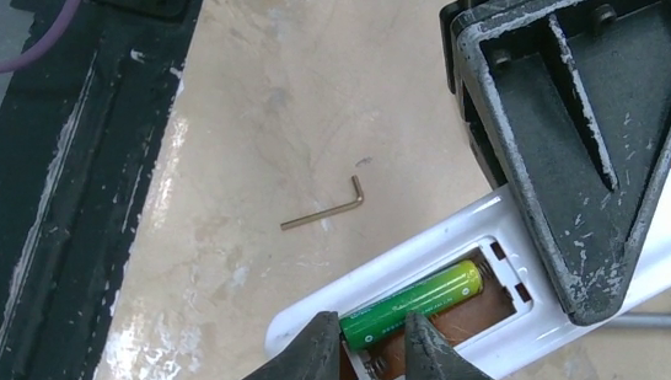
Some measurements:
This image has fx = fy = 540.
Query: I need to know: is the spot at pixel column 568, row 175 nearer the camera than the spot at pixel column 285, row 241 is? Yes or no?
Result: yes
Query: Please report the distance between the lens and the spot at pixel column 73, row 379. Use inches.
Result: 13.2
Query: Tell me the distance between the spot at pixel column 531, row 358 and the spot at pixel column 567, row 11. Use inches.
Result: 3.6
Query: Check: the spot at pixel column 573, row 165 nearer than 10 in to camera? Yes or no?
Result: yes
